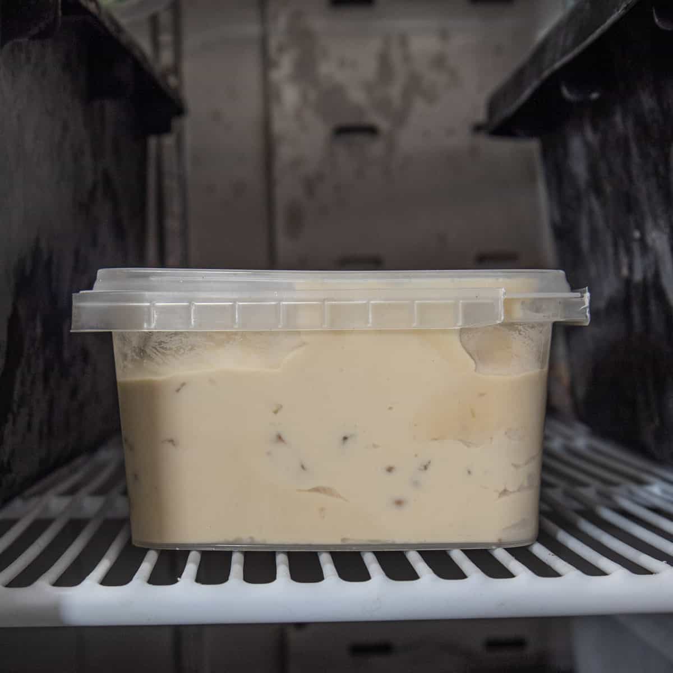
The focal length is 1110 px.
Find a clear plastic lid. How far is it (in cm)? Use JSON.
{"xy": [322, 300], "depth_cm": 29.4}
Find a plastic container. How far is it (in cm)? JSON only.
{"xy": [331, 402], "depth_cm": 29.8}
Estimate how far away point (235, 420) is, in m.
0.300
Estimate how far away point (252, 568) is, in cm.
31.5
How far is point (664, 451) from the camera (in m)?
0.355
